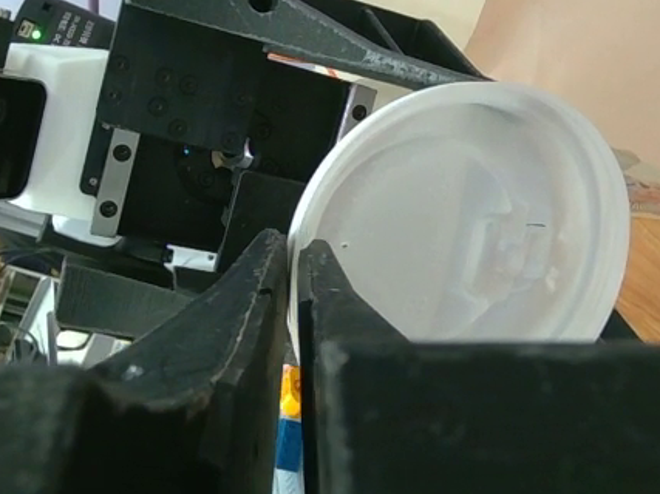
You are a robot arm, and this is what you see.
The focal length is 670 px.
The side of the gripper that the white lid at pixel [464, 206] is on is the right.
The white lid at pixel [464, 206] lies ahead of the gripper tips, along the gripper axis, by 0.6 inches.
